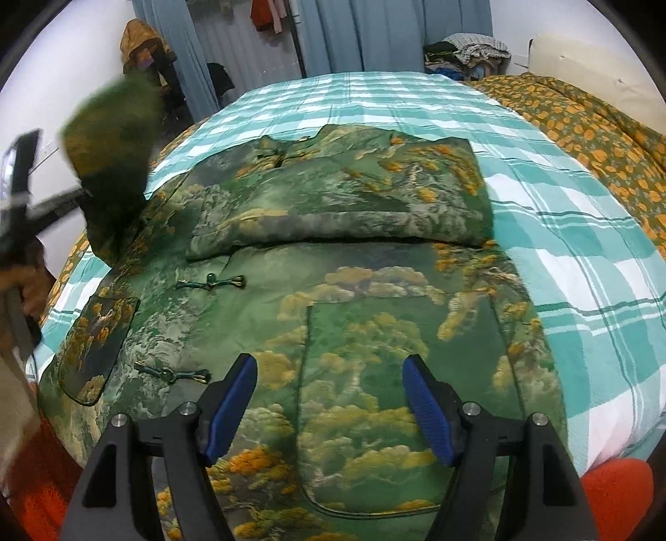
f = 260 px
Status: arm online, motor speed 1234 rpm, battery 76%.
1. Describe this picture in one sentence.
A green patterned garment with knotted fastenings is laid out on a bed with a teal and white checked cover, with black and blue gripper jaws in front and another gripper holding up part of the garment on the left.
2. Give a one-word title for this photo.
Laundry
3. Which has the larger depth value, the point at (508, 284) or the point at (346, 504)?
the point at (508, 284)
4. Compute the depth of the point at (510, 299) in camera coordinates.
163 millimetres
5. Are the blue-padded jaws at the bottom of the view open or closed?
Open
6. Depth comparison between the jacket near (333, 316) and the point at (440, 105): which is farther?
the point at (440, 105)
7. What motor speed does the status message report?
1234 rpm
